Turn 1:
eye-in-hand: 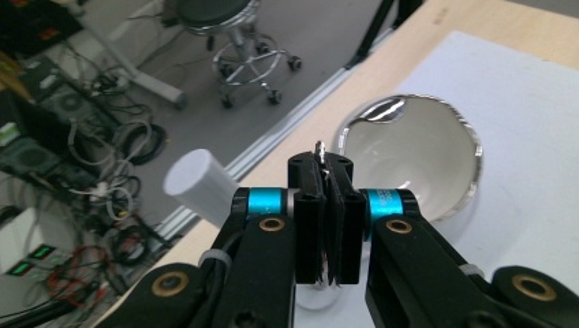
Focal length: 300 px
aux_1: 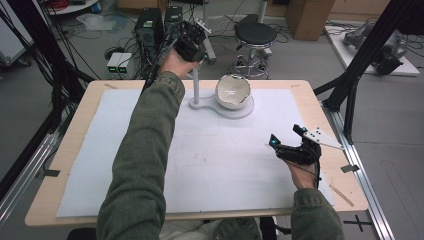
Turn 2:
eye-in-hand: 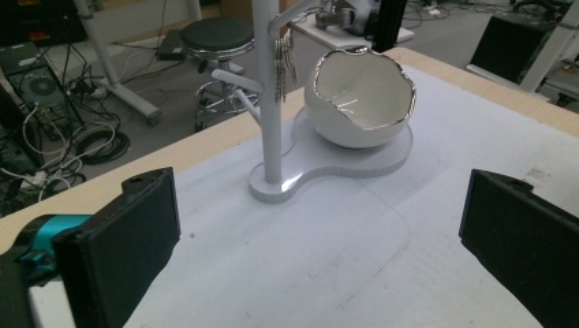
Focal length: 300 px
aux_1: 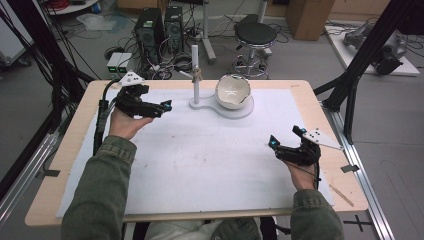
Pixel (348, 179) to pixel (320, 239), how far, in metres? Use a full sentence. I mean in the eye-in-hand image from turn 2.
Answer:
Pixel (348, 179) and pixel (320, 239) sit about 0.1 m from each other.
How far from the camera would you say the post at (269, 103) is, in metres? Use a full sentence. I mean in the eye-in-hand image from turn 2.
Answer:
The z-distance from the camera to the post at (269, 103) is 0.3 m.
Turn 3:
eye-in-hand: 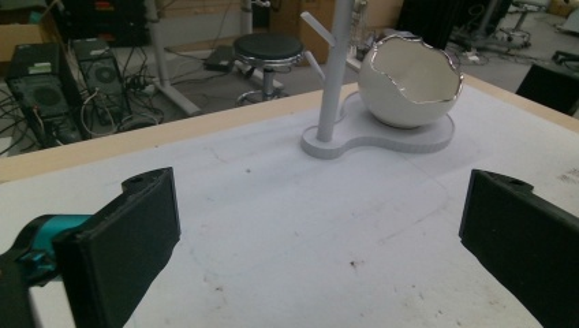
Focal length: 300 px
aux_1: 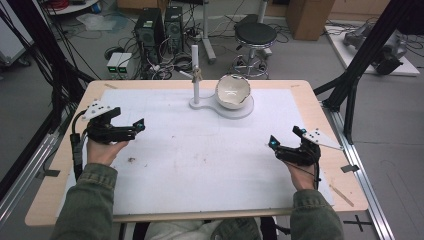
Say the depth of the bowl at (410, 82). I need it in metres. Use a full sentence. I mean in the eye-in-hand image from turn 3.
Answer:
The camera's distance to the bowl at (410, 82) comes out to 0.4 m.
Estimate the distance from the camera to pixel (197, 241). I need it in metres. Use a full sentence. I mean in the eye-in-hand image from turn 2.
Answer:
The distance between the lens and pixel (197, 241) is 0.3 m.
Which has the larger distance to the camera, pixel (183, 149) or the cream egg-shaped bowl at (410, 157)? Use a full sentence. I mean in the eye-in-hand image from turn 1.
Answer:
Between pixel (183, 149) and the cream egg-shaped bowl at (410, 157), the more distant from the lens is pixel (183, 149).
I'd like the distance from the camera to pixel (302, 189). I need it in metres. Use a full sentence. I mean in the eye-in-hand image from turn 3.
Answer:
The distance between the lens and pixel (302, 189) is 0.3 m.
